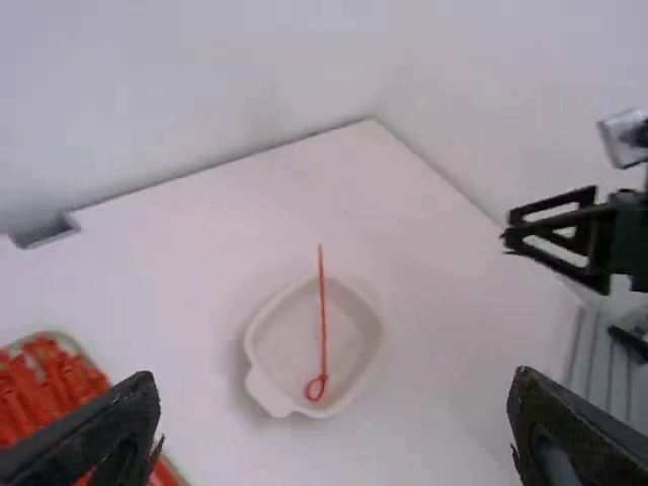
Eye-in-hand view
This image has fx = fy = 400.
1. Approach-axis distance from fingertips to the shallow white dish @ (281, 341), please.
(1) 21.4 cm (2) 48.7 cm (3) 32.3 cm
(3) 32.3 cm
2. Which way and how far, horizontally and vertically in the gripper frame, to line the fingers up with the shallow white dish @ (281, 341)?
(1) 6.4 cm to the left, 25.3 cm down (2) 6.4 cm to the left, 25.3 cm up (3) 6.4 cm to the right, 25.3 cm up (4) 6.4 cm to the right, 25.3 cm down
(1) 6.4 cm to the left, 25.3 cm down
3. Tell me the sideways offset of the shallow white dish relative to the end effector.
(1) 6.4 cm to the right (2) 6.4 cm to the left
(2) 6.4 cm to the left
